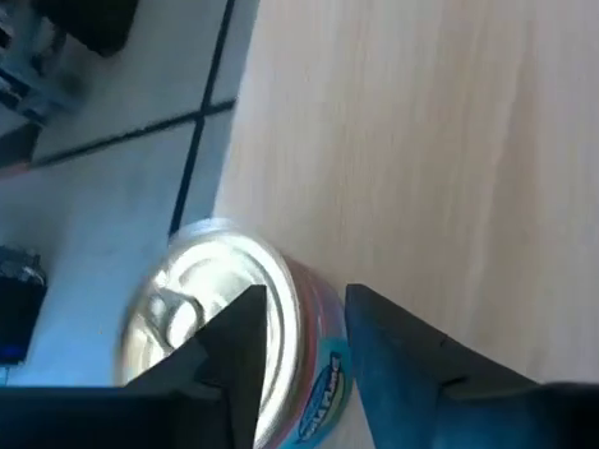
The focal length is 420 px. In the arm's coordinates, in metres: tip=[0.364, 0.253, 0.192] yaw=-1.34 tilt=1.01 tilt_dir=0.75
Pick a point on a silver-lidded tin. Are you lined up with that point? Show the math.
Silver-lidded tin: pixel (217, 260)
Going straight down, the gripper lands at: (393, 339)
Gap right in the image ≈ -0.040 m
Gap up in the image ≈ 0.025 m
Image right, in the arm's axes = (cos(yaw), sin(yaw)) = (cos(-1.34), sin(-1.34)) = (0.229, -0.973)
Image up, in the arm's axes = (-sin(yaw), cos(yaw)) = (0.973, 0.229)
Move = gap right × image right + gap up × image up = -0.040 × (0.229, -0.973) + 0.025 × (0.973, 0.229) = (0.015, 0.045) m
New position = tip + move = (0.364, 0.253) + (0.015, 0.045) = (0.379, 0.298) m
Distance to move = √(0.015² + 0.045²) = 0.047 m
Lined up (within 0.02 m)? 0.047 ≥ 0.02, so no
